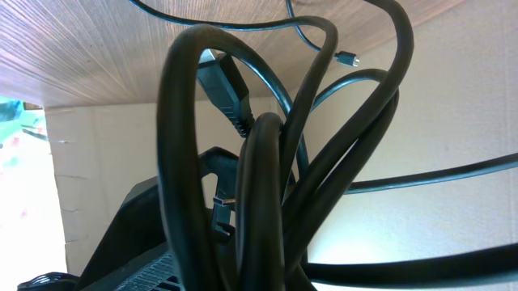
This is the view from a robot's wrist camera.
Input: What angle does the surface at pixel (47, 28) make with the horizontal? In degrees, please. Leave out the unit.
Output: 0
